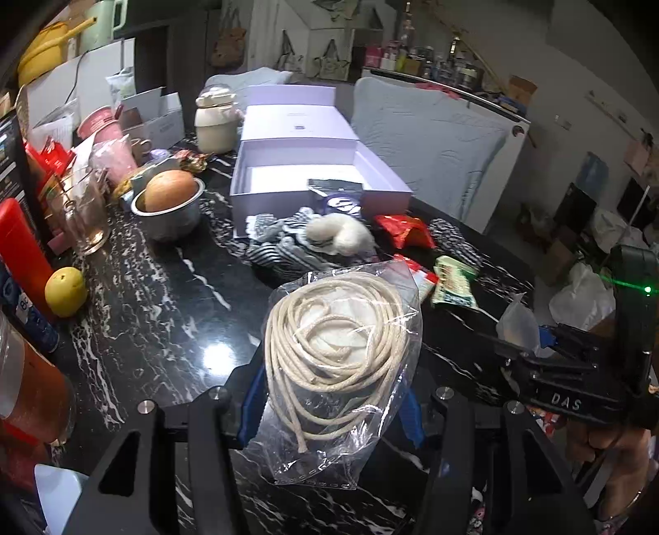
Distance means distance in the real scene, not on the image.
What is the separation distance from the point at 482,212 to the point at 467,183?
44.53 inches

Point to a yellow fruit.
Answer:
(66, 290)

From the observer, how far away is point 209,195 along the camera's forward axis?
35.7 centimetres

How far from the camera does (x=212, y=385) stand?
16.8cm

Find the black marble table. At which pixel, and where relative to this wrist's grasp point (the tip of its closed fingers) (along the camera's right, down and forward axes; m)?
[164,296], offset (-0.165, -0.016, 0.086)

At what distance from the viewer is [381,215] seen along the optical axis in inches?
12.04

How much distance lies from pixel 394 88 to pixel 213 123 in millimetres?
509

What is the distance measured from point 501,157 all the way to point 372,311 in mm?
1640

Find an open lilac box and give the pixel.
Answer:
[313, 173]

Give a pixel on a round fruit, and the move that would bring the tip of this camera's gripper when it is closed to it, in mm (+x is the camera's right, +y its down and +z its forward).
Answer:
(169,201), offset (-178, -120, 102)

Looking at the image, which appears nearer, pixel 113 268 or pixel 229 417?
pixel 229 417

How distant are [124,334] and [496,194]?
1.793 meters

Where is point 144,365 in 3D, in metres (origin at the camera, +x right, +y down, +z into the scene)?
(-0.157, 0.075, 0.165)

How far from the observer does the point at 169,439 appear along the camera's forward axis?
0.059m

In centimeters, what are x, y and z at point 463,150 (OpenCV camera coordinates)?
(34.5, -32.6, 51.9)

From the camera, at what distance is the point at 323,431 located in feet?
0.270

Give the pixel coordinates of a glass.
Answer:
(86, 218)

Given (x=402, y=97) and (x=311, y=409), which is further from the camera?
(x=402, y=97)

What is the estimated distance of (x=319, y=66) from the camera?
1801mm

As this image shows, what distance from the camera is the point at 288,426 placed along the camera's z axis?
81 millimetres

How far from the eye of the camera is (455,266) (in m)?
0.273

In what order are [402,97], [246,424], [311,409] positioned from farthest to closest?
[402,97], [311,409], [246,424]
